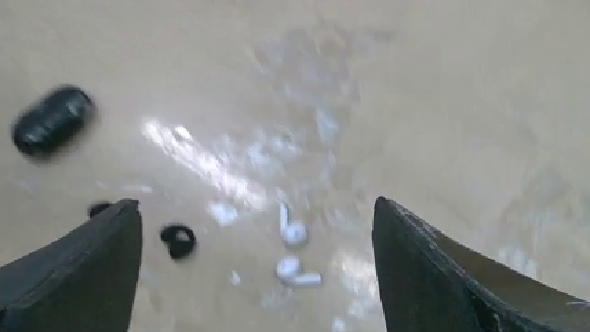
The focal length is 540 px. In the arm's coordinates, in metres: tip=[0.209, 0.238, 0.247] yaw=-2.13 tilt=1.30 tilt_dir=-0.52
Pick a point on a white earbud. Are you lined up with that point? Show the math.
White earbud: pixel (294, 233)
Spot straight below the gripper: (304, 317)
Offset right in the picture ~ -0.004 m
Offset up in the picture ~ 0.054 m
Picture right, in the arm's axes = (cos(yaw), sin(yaw)) = (cos(-2.13), sin(-2.13)) = (-0.531, -0.848)
Picture up, in the arm's axes = (-sin(yaw), cos(yaw)) = (0.848, -0.531)
Move = offset right * picture right + offset up * picture up = -0.004 * (-0.531, -0.848) + 0.054 * (0.848, -0.531) = (0.048, -0.025) m
New position = tip + move = (0.209, 0.238) + (0.048, -0.025) = (0.257, 0.213) m
Distance to move = sqrt(0.048**2 + (-0.025)**2) = 0.054 m
Lined up (within 0.02 m)? 0.054 >= 0.02, so no
